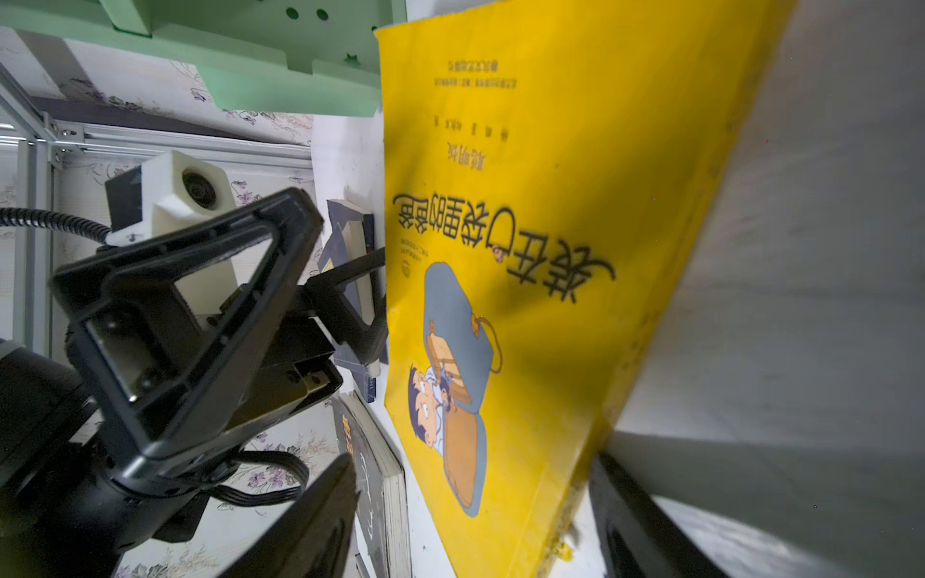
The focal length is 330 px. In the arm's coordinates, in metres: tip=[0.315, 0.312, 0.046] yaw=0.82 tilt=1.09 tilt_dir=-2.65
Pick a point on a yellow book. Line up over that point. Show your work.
Yellow book: at (566, 113)
Spot straight below the gripper: (525, 446)
Gap right in the picture: about 0.012 m
Gap up in the picture: about 0.091 m
Picture right, in the arm's axes = (cos(yaw), sin(yaw)) = (cos(0.82), sin(0.82)) = (0.682, 0.731)
Picture up, in the arm's axes = (-sin(yaw), cos(yaw)) = (-0.731, 0.682)
Move = gap right * picture right + gap up * picture up = 0.012 * (0.682, 0.731) + 0.091 * (-0.731, 0.682) = (-0.058, 0.071) m
Target = tip + move = (0.315, 0.312) + (-0.058, 0.071) = (0.257, 0.383) m
Length of the move = sqrt((-0.058)^2 + 0.071^2) = 0.092 m
Lined up before the move (within 0.02 m)? 0.092 >= 0.02, so no
